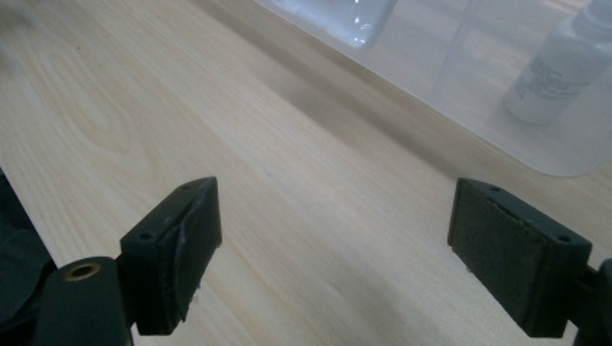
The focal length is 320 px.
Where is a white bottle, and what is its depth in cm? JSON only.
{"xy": [572, 58], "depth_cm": 14.5}
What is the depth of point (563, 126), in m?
0.183
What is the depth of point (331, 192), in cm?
17.2
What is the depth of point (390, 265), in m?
0.151
